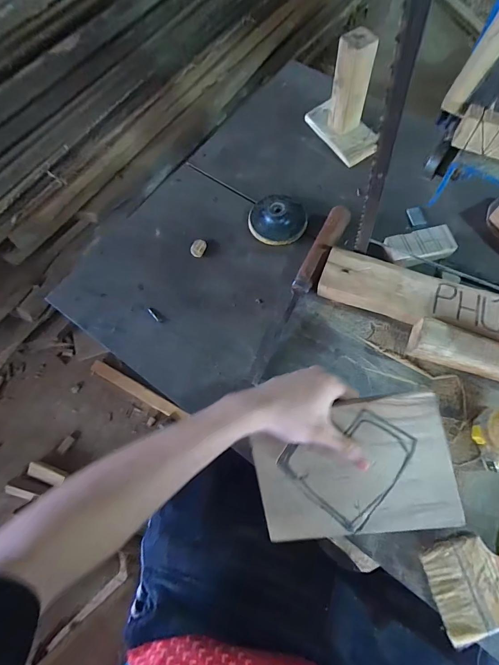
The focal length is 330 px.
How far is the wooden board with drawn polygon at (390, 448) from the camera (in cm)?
36.5
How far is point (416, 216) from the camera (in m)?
0.536
